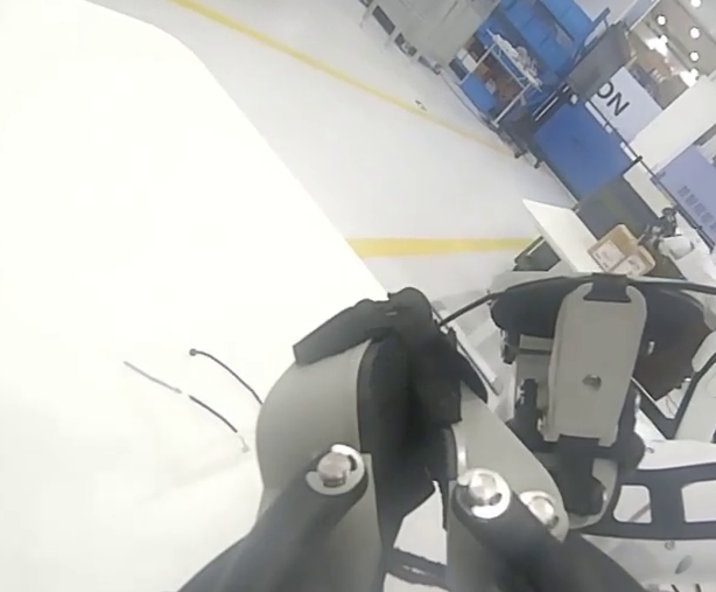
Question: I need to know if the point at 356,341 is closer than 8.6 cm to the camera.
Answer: No

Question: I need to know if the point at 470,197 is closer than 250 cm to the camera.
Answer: No

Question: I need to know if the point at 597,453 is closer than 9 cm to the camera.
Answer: No

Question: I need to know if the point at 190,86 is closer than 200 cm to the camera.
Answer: Yes

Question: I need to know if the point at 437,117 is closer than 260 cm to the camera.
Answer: No

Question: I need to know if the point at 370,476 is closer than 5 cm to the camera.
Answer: No

